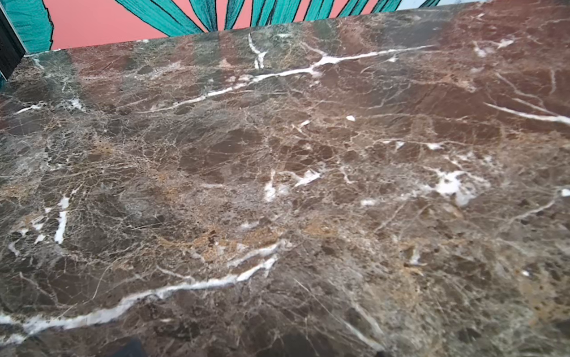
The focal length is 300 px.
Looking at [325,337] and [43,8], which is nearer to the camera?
[325,337]

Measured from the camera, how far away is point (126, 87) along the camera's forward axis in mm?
286

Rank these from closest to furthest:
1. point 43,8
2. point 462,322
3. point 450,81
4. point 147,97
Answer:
point 462,322, point 147,97, point 450,81, point 43,8

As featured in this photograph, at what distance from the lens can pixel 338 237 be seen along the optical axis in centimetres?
19.4

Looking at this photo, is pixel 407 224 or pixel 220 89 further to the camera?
pixel 220 89

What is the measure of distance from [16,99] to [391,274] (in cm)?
37.3

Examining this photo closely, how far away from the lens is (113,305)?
15.3cm

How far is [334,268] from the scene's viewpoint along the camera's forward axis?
181 mm

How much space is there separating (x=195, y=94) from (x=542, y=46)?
319 mm

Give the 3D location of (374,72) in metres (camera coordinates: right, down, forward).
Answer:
(0.078, -0.091, 0.310)

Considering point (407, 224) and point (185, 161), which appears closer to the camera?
point (407, 224)

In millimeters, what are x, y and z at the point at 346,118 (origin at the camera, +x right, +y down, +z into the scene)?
(46, -45, 266)

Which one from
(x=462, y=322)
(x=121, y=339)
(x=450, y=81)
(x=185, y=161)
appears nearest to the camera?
(x=121, y=339)

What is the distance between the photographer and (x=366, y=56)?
12.87 inches

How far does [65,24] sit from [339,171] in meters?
0.378

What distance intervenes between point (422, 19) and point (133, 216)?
0.358 m

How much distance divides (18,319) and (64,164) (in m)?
0.119

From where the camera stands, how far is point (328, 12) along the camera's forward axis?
41.4cm

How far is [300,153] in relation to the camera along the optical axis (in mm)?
239

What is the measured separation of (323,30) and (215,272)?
291 millimetres

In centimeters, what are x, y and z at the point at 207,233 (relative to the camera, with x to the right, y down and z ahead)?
(-5.1, 3.3, 18.8)

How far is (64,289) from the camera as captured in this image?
15.5 centimetres

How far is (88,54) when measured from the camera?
1.077ft
